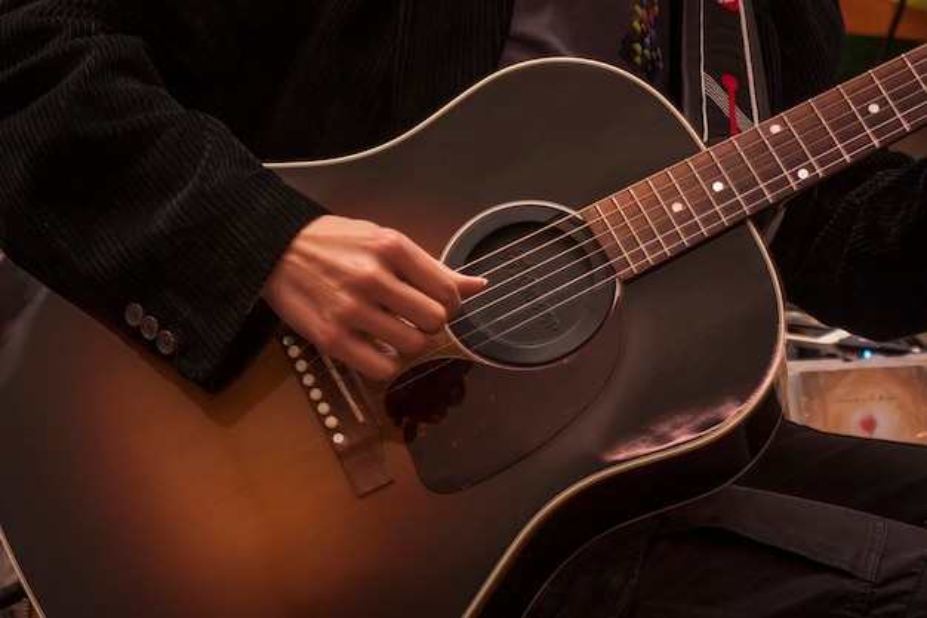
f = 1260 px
Estimate the distance between the camera and point <862, 212>.
[A] 0.374 m
[B] 0.630 m
[C] 0.221 m
[D] 1.064 m
[D] 1.064 m
Estimate how far from the lens the guitar sound hole is.
[A] 0.861 m
[B] 1.700 m
[A] 0.861 m
Need depth of the guitar fret seen at <736, 175> from the camera.
[A] 0.892 m
[B] 1.339 m
[A] 0.892 m
